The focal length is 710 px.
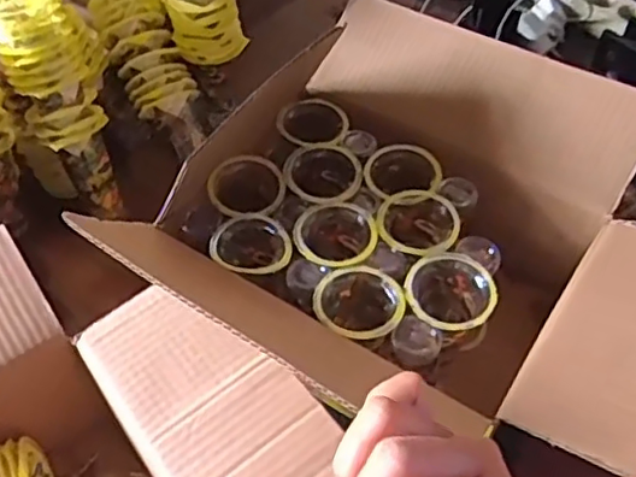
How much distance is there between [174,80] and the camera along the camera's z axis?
783 millimetres

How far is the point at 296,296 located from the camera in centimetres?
60.3

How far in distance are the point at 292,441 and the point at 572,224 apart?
1.146 feet

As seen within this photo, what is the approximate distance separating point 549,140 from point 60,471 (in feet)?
1.77

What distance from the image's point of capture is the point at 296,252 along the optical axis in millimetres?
617

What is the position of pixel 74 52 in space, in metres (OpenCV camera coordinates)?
(-0.242, -0.185, 0.692)

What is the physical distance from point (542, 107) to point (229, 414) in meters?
0.42

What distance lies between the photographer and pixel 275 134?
72.1 centimetres

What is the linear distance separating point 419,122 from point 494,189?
0.322 ft

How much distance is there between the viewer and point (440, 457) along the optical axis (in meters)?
0.23

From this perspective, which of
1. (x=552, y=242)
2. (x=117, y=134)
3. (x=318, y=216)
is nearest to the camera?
(x=318, y=216)

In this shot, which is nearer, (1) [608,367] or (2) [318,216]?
(1) [608,367]

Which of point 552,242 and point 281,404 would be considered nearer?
point 281,404

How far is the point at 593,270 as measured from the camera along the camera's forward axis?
0.59 meters

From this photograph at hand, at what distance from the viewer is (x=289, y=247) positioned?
61.7 cm

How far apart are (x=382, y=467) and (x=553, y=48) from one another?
3.012 feet

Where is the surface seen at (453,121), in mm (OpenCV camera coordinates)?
(131, -114, 697)

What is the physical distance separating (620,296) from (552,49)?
56.3 cm

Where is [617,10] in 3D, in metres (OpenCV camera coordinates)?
(0.419, -0.320, 1.020)

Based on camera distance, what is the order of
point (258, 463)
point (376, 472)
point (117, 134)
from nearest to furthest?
point (376, 472)
point (258, 463)
point (117, 134)

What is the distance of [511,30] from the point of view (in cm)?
97.9

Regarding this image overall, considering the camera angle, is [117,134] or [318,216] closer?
[318,216]

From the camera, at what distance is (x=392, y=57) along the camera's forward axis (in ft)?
2.39
